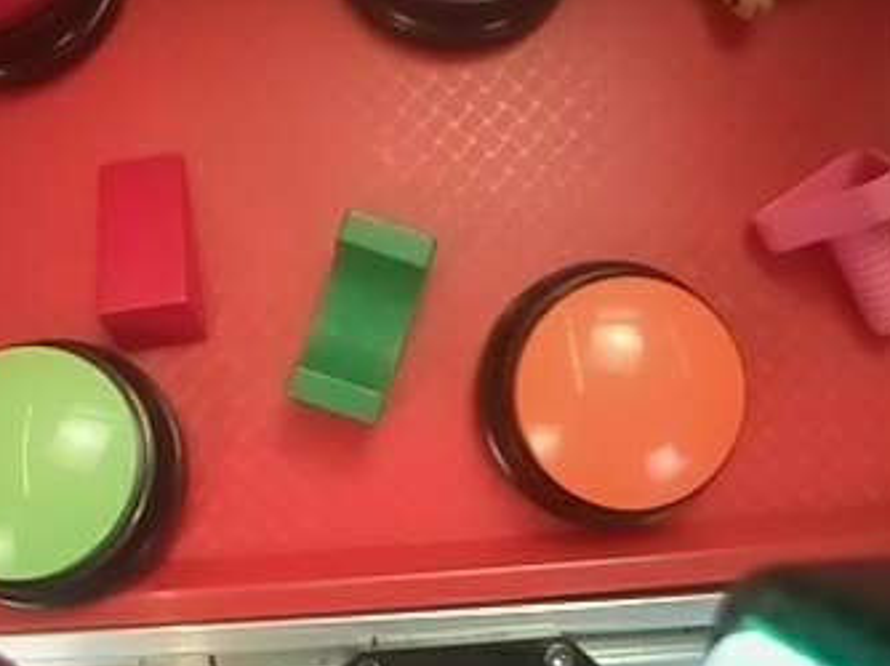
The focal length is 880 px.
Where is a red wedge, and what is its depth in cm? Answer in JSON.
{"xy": [150, 243], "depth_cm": 28.9}
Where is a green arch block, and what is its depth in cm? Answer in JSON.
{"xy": [363, 318], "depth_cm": 28.8}
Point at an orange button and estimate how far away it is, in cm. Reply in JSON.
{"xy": [619, 379], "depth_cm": 26.7}
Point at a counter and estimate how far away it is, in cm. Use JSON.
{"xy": [385, 635], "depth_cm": 29.6}
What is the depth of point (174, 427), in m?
0.286
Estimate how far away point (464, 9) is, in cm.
29.8
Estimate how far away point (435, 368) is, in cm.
30.4
